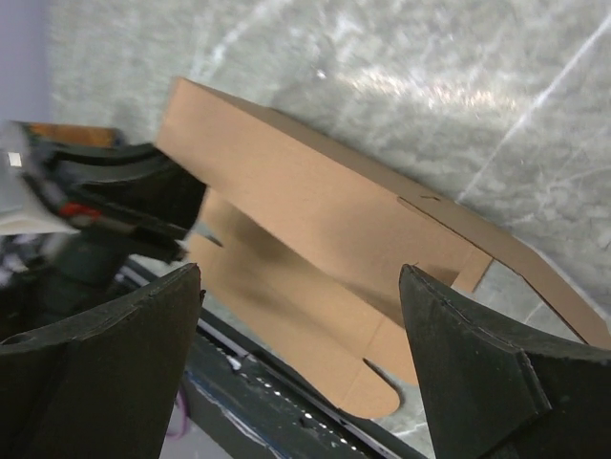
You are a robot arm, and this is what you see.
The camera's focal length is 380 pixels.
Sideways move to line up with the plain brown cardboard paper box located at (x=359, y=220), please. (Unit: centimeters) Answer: right by 2.7 cm
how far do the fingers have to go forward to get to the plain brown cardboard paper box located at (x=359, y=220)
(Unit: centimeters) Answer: ~3.7 cm
